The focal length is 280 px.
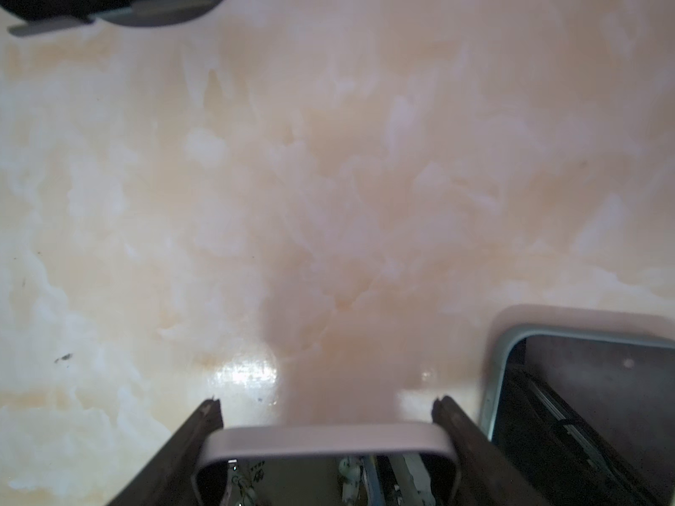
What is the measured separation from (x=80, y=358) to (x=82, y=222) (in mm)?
60

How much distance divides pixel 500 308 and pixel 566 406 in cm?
4.0

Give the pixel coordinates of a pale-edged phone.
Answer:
(326, 440)

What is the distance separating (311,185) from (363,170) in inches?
0.83

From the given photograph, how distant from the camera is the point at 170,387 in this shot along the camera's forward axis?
0.126 metres

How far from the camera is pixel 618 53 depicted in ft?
0.342

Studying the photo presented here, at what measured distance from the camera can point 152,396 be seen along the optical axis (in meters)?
0.127

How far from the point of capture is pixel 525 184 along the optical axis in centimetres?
11.1

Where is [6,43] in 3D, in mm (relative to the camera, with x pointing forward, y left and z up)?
(109, 135, 80)

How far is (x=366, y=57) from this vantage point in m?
0.106

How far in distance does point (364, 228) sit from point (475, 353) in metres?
0.066

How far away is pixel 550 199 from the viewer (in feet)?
0.365

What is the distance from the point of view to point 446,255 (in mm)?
115

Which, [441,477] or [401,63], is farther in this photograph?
[401,63]

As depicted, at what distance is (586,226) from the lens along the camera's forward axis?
0.112m

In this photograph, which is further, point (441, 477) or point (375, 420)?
point (375, 420)

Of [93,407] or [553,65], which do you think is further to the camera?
[93,407]

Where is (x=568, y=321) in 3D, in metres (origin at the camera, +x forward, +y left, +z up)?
(0.117, -0.091, -0.025)
